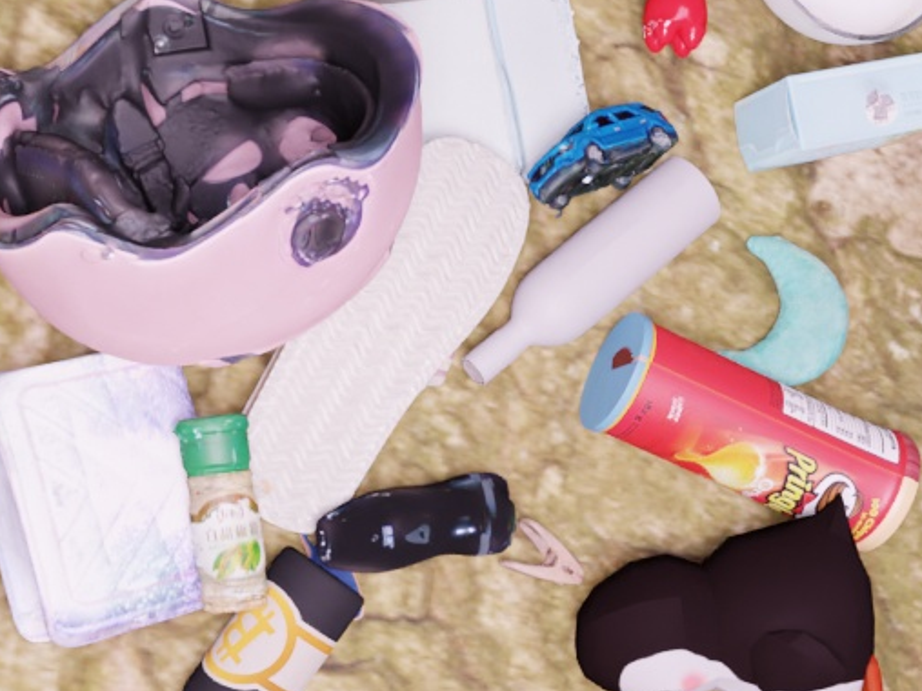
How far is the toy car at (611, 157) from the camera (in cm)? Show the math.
Edges: (542, 203), (657, 110)
Real span across the line of sight ≈ 9.3 cm
Apparent span = √((657 - 542)² + (203 - 110)²) = 148 px
Focal length ≈ 1670 px
Distance from the camera = focal length · real span / apparent span = 1670 · 9.3 / 148 = 104.9 cm
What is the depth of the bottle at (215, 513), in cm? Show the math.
Edges: (209, 415), (238, 611)
Real span across the line of sight ≈ 11.2 cm
Apparent span = √((238 - 209)² + (611 - 415)²) = 198 px
Distance from the camera = focal length · real span / apparent span = 1670 · 11.2 / 198 = 94.5 cm
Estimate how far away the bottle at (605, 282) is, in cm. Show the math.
Edges: (468, 376), (706, 177)
Real span across the line of sight ≈ 19.8 cm
Apparent span = √((706 - 468)² + (376 - 177)²) = 310 px
Distance from the camera = focal length · real span / apparent span = 1670 · 19.8 / 310 = 106.7 cm
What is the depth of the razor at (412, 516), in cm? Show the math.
Edges: (309, 541), (515, 508)
Real span across the line of sight ≈ 12.7 cm
Apparent span = √((515 - 309)² + (541 - 508)²) = 209 px
Distance from the camera = focal length · real span / apparent span = 1670 · 12.7 / 209 = 101.5 cm
